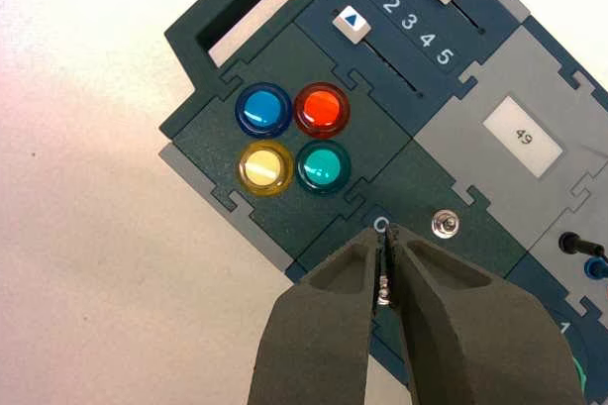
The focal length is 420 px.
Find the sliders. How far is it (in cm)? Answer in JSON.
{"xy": [353, 24], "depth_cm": 24.4}
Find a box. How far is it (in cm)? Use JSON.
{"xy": [405, 157], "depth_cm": 26.0}
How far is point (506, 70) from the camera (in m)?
0.27
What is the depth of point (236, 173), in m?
0.25
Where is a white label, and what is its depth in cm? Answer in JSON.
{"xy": [523, 137], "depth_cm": 26.7}
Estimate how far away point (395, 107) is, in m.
0.26
